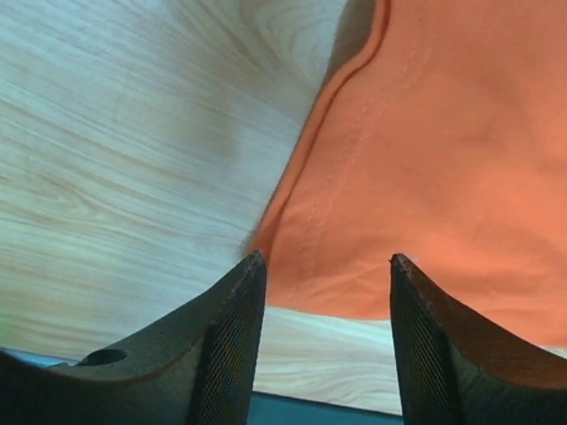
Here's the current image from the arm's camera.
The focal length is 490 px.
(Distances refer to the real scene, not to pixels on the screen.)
Going straight from point (380,413) to point (45,301) covers 0.19 metres.
From where the picture was taken, point (380,413) is about 0.28 metres away.
The camera is separated from point (45,301) by 0.20 metres.
The distance from the camera to point (66,320) is 0.21 metres.
Between point (494,231) and point (60,214), the one closer to the camera is point (60,214).
The image puts point (431,54) at a depth of 0.15 metres.
Point (494,231) lies at a distance from point (448,177) of about 0.04 metres.
Between point (431,54) and point (66,320), the distance is 0.17 metres.
